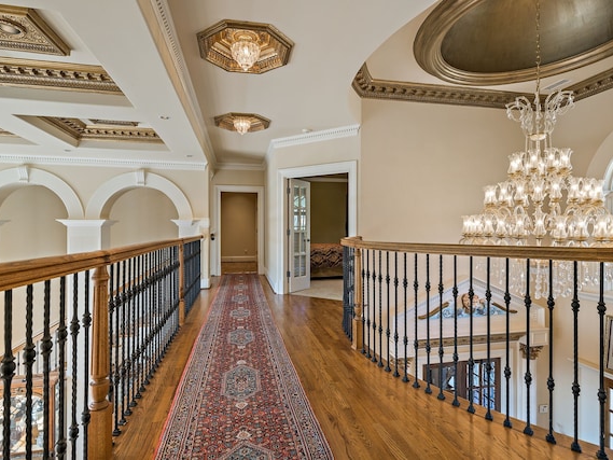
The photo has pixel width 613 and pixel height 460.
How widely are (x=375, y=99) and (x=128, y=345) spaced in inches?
160

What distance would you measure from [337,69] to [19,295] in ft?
24.0

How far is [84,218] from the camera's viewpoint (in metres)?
5.62

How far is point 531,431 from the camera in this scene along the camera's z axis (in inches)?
66.1

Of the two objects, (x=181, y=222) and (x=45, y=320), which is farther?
(x=181, y=222)

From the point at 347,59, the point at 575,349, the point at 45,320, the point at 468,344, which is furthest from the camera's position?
the point at 468,344

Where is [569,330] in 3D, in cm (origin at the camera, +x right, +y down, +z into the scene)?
(383, 146, 465)

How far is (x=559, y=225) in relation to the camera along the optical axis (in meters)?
3.09

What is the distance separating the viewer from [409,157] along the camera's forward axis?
4.48 m

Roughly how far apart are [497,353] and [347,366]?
3414mm

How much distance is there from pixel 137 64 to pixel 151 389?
2.29 metres

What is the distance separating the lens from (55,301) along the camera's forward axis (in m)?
6.39

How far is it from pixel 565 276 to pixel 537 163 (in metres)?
1.15

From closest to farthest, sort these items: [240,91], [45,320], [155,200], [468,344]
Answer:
[45,320] → [240,91] → [468,344] → [155,200]

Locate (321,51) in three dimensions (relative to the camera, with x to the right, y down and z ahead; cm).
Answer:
(12, -148, 263)

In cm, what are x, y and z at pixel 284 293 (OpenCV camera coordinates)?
(-36, 104, 521)

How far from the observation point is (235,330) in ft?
10.9

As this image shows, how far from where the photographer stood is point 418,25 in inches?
119

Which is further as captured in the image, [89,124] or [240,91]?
[89,124]

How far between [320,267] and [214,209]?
2.73m

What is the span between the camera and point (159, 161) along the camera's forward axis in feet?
18.9

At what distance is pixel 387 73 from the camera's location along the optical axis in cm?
403

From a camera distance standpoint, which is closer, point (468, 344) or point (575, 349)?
point (575, 349)
